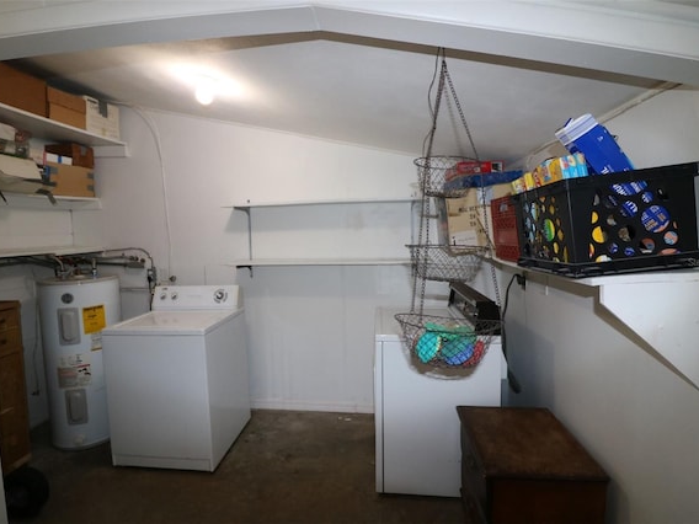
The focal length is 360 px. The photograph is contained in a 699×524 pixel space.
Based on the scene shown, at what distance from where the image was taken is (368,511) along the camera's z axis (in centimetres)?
185

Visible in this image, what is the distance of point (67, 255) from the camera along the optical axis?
269 centimetres

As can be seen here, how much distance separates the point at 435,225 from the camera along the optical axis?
2621 mm

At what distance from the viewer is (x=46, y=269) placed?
8.95 feet

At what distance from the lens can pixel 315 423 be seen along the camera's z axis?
105 inches

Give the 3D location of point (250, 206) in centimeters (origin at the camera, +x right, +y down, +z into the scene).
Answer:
(-73, -41, 259)

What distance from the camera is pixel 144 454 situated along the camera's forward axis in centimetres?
214

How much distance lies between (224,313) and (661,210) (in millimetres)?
2311

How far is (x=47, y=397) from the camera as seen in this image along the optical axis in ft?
8.65

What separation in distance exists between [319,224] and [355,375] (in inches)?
47.7

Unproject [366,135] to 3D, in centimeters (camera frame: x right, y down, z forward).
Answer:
(10, -82, 233)

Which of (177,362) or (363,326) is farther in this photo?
(363,326)

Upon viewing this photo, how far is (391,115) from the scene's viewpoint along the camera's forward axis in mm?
1802

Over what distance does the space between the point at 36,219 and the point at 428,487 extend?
3.23m

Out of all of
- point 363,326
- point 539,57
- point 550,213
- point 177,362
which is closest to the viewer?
point 539,57

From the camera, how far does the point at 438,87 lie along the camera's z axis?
135 centimetres

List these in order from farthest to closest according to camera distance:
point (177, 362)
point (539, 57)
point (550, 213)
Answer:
point (177, 362) > point (550, 213) > point (539, 57)

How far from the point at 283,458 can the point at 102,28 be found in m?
2.32

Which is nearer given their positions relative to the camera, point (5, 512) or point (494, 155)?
point (5, 512)

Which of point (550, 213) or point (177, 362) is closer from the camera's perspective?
point (550, 213)

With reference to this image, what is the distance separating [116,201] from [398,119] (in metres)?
2.40

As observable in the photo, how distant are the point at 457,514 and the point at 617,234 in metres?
1.63

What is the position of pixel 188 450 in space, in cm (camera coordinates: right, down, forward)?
(-97, 113, 211)
